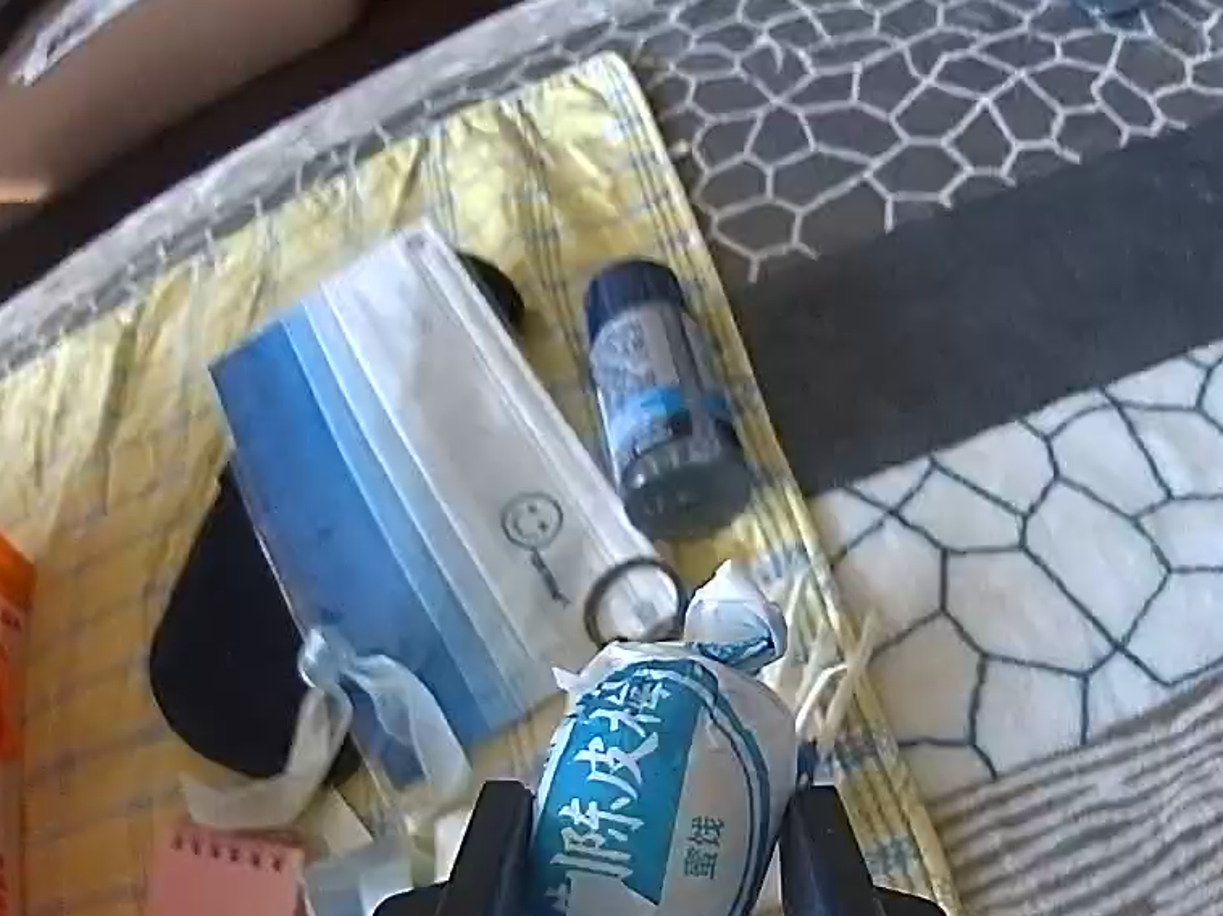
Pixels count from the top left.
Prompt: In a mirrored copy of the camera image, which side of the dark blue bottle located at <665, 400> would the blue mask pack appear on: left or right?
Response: right

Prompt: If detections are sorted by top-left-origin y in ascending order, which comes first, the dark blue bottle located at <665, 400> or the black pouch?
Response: the dark blue bottle

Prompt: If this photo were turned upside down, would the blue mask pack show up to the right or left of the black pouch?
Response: left

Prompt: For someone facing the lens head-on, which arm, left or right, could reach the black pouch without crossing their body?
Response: right

